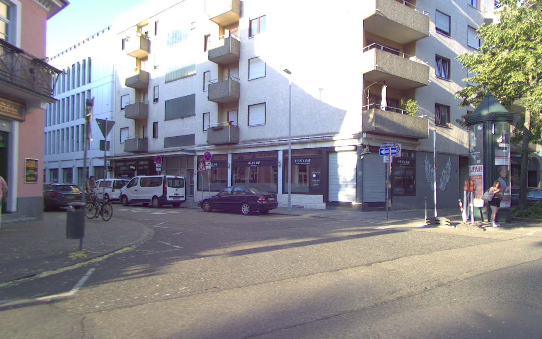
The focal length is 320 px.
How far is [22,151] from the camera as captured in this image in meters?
11.1

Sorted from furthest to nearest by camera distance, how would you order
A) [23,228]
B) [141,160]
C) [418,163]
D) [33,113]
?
[141,160], [418,163], [33,113], [23,228]

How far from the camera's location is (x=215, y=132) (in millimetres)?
21557

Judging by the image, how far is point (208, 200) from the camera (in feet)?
55.4

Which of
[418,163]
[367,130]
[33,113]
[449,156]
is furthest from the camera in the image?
[449,156]

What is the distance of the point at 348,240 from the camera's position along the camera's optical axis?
27.4 ft

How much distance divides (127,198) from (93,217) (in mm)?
7804

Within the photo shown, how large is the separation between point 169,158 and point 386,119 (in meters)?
17.2

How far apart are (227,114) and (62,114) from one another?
25.5 meters

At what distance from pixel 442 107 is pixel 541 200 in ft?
26.6

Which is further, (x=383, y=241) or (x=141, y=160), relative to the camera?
(x=141, y=160)

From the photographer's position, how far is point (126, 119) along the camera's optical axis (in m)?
29.4

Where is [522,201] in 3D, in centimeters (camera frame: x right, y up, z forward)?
(1189, -144, 1529)

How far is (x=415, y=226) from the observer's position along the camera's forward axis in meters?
11.3

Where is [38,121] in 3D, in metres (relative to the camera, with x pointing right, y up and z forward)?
(-8.92, 1.77, 11.86)

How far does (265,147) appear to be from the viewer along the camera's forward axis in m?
20.2

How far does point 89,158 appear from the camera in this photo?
107ft

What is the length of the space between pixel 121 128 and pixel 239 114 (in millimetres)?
14765

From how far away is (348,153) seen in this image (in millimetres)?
17418

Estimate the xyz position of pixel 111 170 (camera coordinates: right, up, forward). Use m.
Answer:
(-15.78, -0.08, 30.65)

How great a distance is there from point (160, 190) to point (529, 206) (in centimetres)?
1908

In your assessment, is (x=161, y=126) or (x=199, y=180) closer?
(x=199, y=180)
